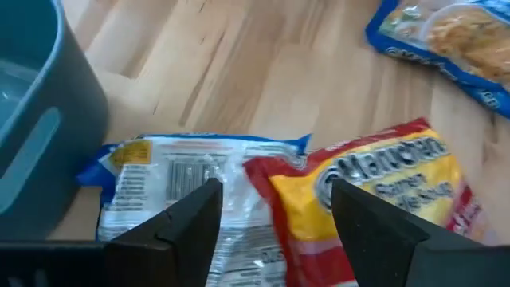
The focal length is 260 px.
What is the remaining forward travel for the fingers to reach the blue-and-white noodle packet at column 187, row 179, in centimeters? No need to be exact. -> 3 cm or so.
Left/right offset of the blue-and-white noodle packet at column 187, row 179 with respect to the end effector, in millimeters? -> My estimate is 47 mm left.
